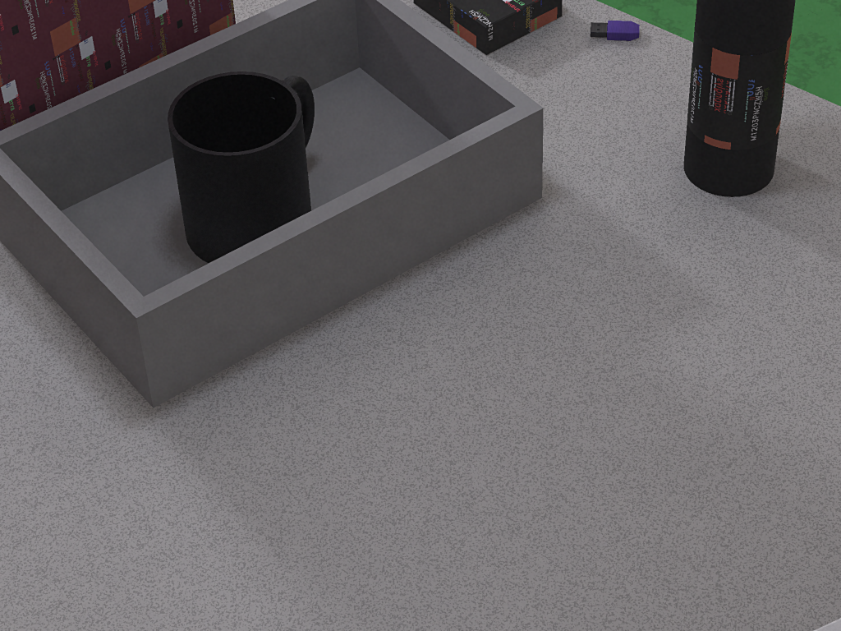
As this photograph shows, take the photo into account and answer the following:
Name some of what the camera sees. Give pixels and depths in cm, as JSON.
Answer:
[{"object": "plug", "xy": [616, 30], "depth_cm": 140.0}]

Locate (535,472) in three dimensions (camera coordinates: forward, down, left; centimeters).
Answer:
(111.5, 8.9, -6.6)

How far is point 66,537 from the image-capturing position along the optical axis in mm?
1092

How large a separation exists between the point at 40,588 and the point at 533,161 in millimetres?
420

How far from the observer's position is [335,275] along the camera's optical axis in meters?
1.197

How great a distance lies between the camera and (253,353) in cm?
119.0

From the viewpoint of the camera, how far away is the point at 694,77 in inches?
48.74

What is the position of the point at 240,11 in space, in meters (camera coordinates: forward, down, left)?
(1.444, -0.225, 0.133)

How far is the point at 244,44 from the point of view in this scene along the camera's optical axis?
4.279 ft

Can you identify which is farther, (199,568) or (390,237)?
(390,237)

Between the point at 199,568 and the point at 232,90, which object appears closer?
the point at 199,568

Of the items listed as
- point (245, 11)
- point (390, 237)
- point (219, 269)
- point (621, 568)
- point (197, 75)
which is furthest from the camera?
point (245, 11)

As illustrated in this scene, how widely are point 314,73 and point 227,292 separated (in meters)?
0.270

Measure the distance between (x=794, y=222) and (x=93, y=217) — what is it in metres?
0.457

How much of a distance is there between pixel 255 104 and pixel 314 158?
0.083 metres

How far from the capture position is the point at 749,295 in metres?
1.212

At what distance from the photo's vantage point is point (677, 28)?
2.562 m

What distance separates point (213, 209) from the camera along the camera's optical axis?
1.206m
